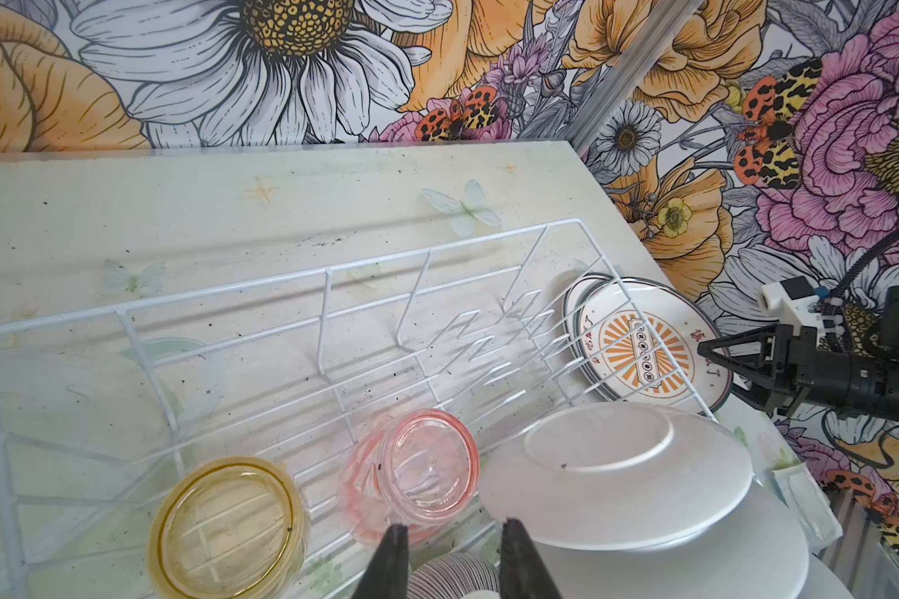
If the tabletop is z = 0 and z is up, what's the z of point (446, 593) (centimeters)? 7
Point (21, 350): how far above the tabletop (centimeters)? 0
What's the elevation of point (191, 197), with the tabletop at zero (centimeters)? 0
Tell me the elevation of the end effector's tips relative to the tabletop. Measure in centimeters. 23
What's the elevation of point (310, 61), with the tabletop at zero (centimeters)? 8
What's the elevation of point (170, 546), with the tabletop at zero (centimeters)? 11
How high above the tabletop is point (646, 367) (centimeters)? 2
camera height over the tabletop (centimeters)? 33
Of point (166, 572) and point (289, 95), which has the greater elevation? point (166, 572)
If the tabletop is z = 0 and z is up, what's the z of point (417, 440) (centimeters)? 11
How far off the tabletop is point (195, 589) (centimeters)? 11
